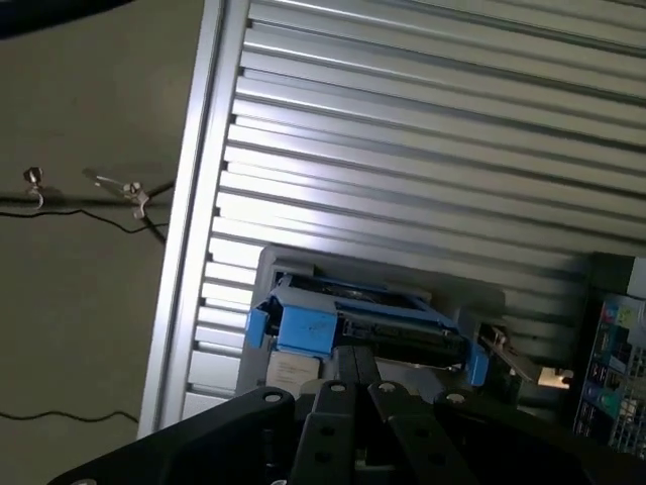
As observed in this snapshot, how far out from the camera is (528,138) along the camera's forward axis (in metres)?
0.343

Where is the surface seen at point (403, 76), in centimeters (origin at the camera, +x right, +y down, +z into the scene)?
(6.9, -14.6, 33.9)

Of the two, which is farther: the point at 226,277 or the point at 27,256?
the point at 27,256

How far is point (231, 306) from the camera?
1.154 ft

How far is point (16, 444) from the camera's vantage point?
1.270 meters

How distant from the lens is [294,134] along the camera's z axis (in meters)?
0.343

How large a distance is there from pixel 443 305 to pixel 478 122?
0.531 ft

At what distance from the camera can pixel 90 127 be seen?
1.213 metres

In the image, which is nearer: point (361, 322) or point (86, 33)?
point (361, 322)

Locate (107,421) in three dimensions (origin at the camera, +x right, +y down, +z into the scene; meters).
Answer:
(-0.686, 0.557, 1.252)

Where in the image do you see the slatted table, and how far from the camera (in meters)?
(333, 216), 0.347 meters

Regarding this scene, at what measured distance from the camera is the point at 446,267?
352 millimetres

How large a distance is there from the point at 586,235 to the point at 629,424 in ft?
0.504

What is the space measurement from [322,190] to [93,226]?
1.115 metres

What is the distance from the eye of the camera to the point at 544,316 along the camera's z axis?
35.7 cm

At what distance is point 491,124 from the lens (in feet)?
1.123

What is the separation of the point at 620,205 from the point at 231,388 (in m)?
0.383

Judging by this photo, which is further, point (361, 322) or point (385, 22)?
point (385, 22)
